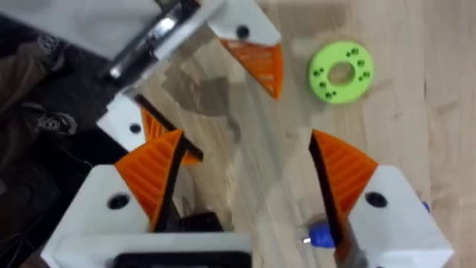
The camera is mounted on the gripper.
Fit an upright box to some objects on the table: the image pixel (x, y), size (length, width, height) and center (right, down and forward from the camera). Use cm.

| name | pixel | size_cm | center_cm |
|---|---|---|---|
| green plastic ring | [355, 53] | [8.6, 8.5, 2.1] | [14.4, -8.8, 38.5] |

